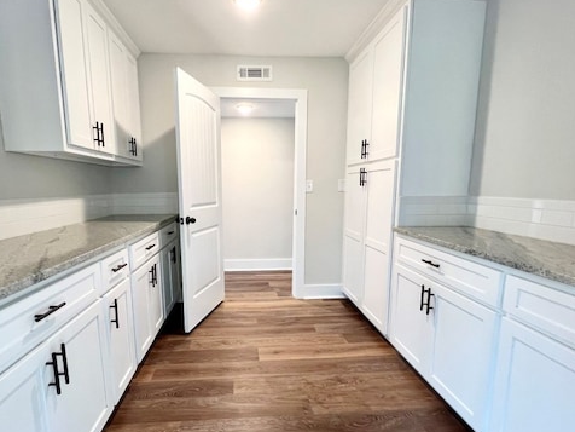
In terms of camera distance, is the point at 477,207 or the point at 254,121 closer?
the point at 477,207

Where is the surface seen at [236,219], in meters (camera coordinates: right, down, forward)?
(-0.75, 0.07, 4.18)

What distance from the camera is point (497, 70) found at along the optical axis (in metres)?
2.01

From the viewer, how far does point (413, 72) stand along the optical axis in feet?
6.68

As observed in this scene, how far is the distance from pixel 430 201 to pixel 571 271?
1135 mm

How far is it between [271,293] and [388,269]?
1475 mm

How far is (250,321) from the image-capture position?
2.53 m

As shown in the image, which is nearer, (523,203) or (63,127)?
(63,127)

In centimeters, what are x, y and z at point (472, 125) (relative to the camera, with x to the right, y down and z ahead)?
(119, -58, 213)

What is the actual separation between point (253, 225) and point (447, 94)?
2772 mm

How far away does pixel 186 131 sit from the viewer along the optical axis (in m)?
2.17

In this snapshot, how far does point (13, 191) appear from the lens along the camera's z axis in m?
1.50

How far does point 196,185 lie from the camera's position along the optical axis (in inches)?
90.4

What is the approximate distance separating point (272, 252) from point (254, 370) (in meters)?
2.47

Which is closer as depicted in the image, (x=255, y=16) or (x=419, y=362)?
(x=419, y=362)

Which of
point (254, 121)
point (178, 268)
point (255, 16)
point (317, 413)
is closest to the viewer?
point (317, 413)

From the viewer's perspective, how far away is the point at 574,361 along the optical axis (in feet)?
3.29

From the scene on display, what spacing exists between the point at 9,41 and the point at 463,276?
2.50 m

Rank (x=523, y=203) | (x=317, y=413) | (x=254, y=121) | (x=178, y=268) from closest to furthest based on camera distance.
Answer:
(x=317, y=413)
(x=523, y=203)
(x=178, y=268)
(x=254, y=121)

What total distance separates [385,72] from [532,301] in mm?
1732

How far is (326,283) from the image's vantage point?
10.2 feet

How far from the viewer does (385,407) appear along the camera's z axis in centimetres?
159

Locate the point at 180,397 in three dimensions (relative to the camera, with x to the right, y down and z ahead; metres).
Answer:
(-0.61, 1.02, 1.56)
